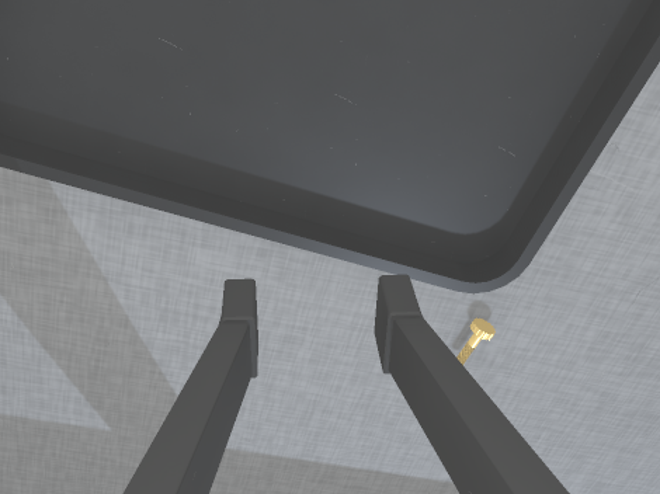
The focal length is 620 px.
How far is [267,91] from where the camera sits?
29.7 centimetres

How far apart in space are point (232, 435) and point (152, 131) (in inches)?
9.03

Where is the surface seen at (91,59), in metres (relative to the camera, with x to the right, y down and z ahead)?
(-0.112, -0.088, 0.282)

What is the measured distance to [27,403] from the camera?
15.88 inches

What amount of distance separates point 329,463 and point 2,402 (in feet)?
0.753

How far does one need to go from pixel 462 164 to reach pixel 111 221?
191 mm

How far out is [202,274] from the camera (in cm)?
35.6

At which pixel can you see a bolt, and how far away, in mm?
(479, 331), 376 mm

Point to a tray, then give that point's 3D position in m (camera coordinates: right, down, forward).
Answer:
(316, 56), at (-0.006, -0.089, 0.290)

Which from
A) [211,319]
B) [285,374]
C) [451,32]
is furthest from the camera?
[285,374]

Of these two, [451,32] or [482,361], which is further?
[482,361]

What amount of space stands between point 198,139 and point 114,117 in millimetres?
42

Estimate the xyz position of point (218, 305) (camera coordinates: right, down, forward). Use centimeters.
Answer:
(-6.7, 3.5, 36.9)

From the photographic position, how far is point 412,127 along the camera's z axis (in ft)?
1.024

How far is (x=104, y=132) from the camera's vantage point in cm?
30.2

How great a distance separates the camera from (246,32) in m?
0.281

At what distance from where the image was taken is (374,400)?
0.420 meters

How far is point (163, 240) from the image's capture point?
1.122 feet
